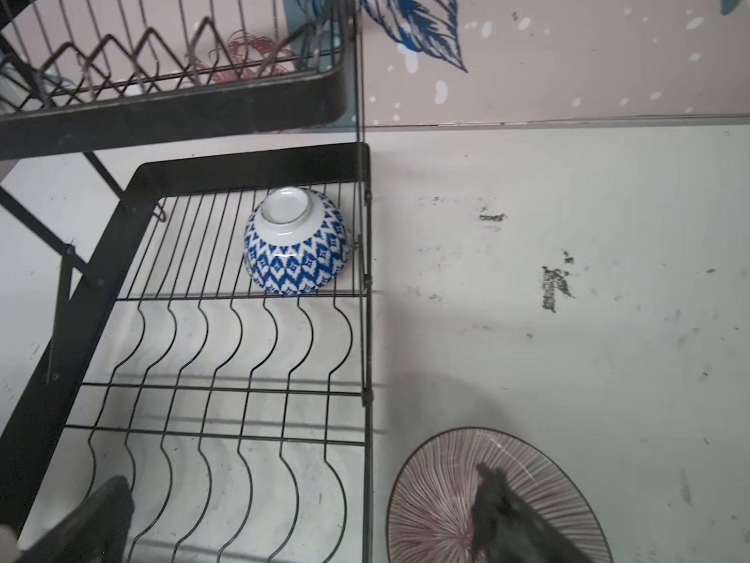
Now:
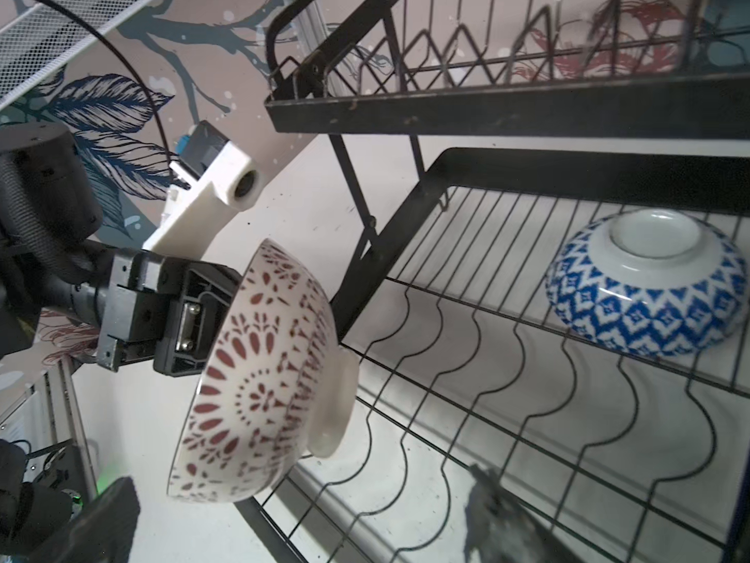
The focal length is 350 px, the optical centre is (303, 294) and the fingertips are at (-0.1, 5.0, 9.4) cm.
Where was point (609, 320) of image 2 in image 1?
[280, 274]
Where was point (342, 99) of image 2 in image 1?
out of view
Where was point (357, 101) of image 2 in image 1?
out of view
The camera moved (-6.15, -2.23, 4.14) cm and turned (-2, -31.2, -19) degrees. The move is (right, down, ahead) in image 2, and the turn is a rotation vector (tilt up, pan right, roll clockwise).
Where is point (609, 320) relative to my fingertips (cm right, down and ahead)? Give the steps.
In image 1: (280, 274)
Lens distortion: small
Without the rotation = (280, 274) rotated by (2, 31.2, 19) degrees = (493, 286)
Parallax in x = 493 - 609 = -116 px
Pixels from centre = 493 - 303 = 190 px
Depth = (focal length * move right - pixels from centre * move ahead) / parallax = (350 * (-6.15) - 190 * 4.14) / (-116) = (-2152.5 - 786.6) / (-116) = -2939.1 / (-116) = 25.3 cm
Right of the camera = (x - centre x) * depth / focal length = (609 - 303) * 25.3 / 350 = 22.1 cm
Down from the camera = (y - centre y) * depth / focal length = (320 - 294) * 25.3 / 350 = 1.9 cm
Offset = (right, down, depth) - fingertips = (22.1, 1.9, 25.3) - (-0.1, 5.0, 9.4) = (22.2, -3.1, 15.9) cm
If I closed now, would that point be between the fingertips? no
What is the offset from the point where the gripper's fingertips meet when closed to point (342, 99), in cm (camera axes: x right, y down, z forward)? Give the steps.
In image 1: out of view, so can't triangulate
Depth: about 17.1 cm
Right of the camera: about 1.9 cm
Down from the camera: about -8.9 cm
Offset = (right, down, depth) - fingertips = (1.9, -8.9, 17.1) - (-0.1, 5.0, 9.4) = (2.0, -13.9, 7.7) cm
If I closed now, would that point be between the fingertips? no
